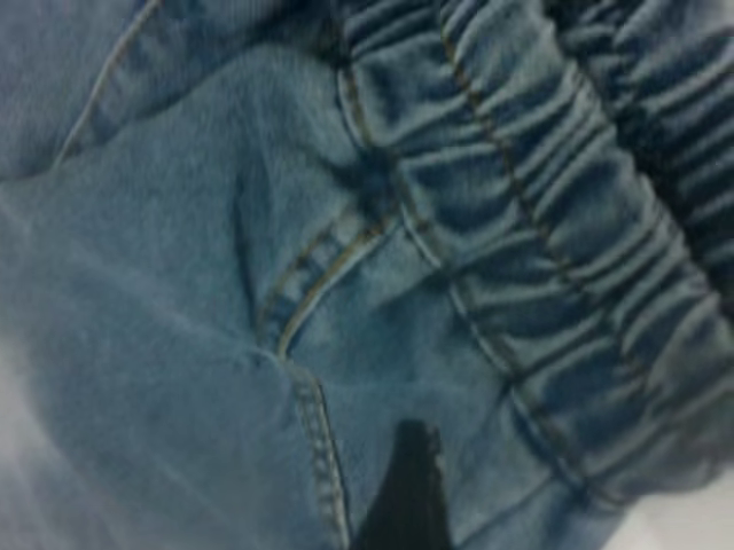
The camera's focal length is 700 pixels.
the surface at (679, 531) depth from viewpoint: 15.8 cm
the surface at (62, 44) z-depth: 21.7 cm
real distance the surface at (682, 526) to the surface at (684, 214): 7.1 cm
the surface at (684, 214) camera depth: 14.2 cm
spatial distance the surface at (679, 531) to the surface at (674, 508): 0.6 cm
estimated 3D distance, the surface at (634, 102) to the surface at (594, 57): 1.2 cm
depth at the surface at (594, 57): 14.4 cm
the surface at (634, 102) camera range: 14.3 cm
